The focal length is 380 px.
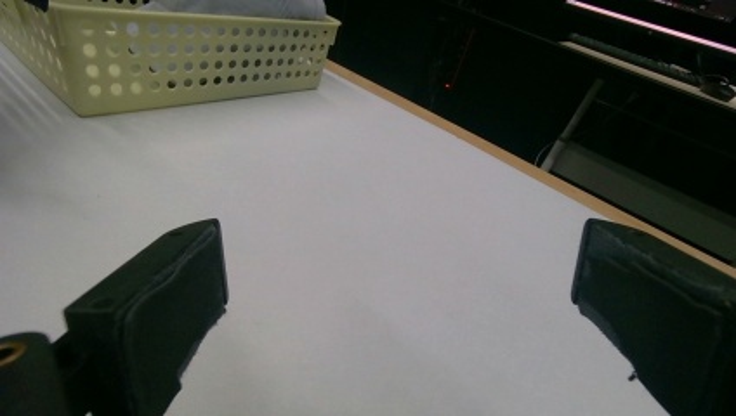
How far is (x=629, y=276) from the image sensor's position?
7.8cm

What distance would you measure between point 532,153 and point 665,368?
6.103 feet

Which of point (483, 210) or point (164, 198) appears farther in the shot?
point (483, 210)

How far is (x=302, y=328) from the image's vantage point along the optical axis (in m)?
0.197

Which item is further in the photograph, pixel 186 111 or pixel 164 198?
pixel 186 111

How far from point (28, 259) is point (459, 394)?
225mm

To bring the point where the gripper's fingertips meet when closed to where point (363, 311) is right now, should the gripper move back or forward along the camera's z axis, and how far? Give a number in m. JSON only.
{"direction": "forward", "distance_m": 0.104}

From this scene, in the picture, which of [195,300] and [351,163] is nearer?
[195,300]

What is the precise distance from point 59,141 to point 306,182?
174 millimetres

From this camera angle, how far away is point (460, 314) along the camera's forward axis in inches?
9.25

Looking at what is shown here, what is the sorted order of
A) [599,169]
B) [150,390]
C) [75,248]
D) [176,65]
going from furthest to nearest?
[599,169]
[176,65]
[75,248]
[150,390]

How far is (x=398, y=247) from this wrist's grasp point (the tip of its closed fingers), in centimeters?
16.2

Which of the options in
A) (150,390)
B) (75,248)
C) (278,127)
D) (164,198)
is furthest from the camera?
(278,127)

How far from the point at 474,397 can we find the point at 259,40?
359 millimetres

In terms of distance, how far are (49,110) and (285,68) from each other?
21.8cm

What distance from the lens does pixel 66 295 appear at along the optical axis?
17.5 centimetres

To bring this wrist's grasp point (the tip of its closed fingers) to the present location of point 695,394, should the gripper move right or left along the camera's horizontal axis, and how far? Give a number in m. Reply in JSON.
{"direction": "right", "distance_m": 0.047}

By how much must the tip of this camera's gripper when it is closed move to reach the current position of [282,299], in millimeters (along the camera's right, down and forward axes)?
(-56, 44, 95)

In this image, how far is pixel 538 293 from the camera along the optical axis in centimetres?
27.3

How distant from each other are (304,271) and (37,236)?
141 millimetres

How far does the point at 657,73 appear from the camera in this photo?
1174 mm

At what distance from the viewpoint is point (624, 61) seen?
1.184 meters

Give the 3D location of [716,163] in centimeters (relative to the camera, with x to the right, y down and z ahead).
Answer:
(130.3, -16.4, 140.0)

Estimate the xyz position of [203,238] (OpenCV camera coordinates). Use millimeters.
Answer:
(-36, 7, 82)

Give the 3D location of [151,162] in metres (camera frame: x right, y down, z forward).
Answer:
(-0.156, -0.033, 0.273)

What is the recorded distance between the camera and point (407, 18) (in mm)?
1659

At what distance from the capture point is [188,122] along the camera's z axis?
1.089 feet
